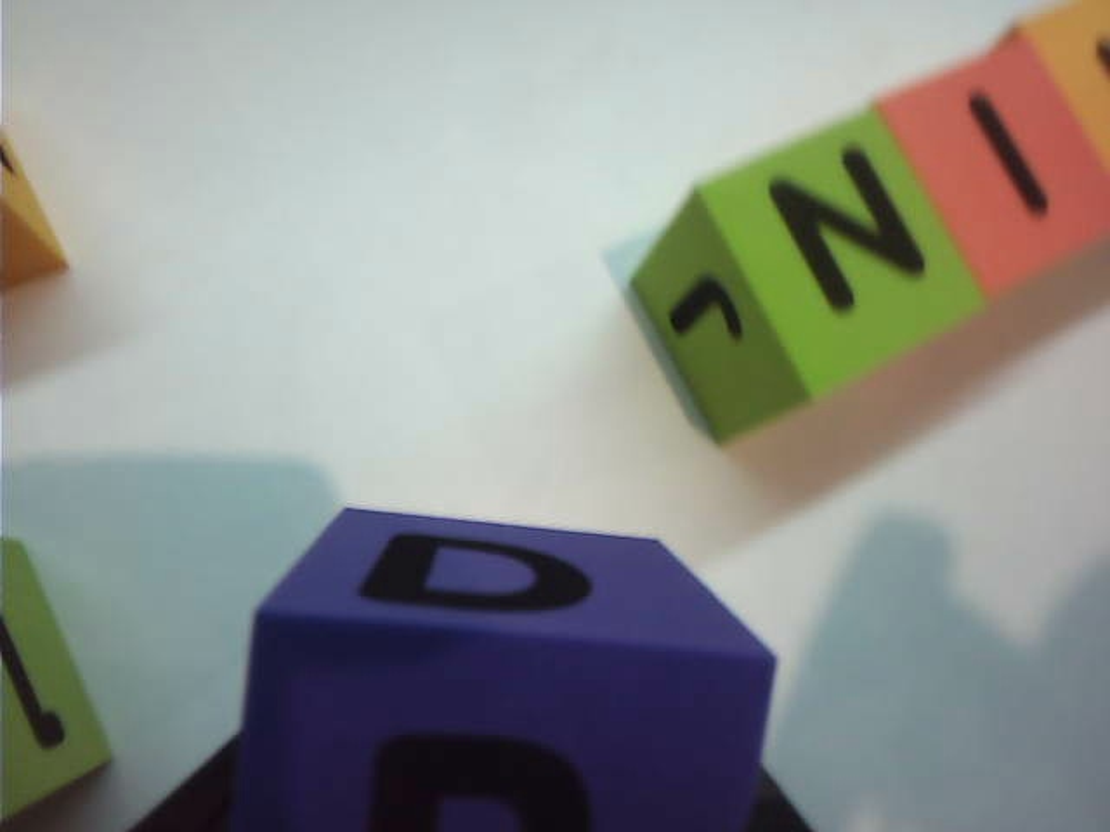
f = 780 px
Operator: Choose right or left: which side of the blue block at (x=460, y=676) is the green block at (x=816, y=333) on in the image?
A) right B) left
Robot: A
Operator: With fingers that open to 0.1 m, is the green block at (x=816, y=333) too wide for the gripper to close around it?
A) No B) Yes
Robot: A
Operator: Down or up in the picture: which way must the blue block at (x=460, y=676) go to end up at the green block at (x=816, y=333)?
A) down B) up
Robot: B
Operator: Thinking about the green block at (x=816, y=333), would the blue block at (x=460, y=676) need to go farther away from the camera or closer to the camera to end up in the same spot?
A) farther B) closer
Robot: A
